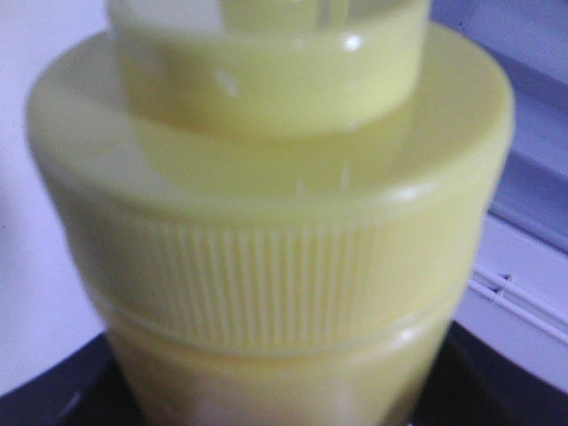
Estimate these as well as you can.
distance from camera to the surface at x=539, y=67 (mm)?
The camera is 798 mm from the surface at x=539, y=67.
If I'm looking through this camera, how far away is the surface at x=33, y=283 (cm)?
Roughly 30.3 cm from the viewpoint.
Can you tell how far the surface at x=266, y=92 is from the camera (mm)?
That's 63 mm.
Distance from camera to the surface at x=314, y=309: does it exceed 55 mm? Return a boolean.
false
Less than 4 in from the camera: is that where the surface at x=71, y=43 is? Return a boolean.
false
